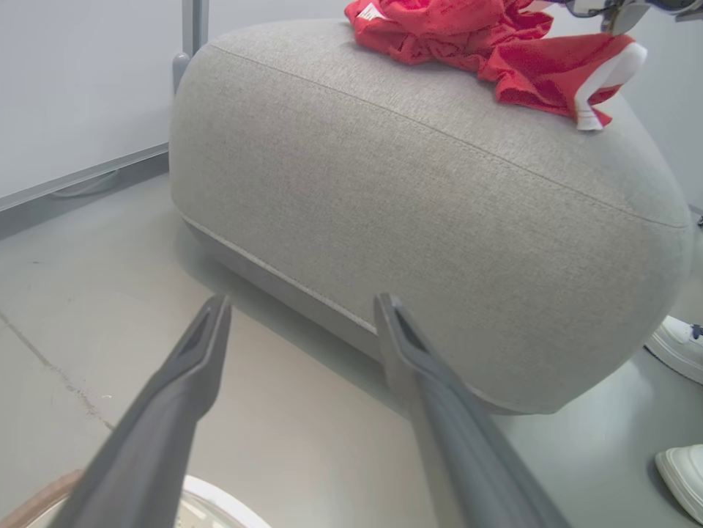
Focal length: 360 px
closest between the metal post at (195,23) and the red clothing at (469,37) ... The red clothing
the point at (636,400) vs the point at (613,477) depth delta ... 12 centimeters
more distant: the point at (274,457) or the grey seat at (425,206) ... The point at (274,457)
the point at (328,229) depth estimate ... 36 centimeters
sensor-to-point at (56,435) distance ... 32 centimeters
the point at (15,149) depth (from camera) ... 43 centimeters
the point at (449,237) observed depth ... 31 centimeters
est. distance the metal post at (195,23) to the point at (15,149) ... 37 centimeters
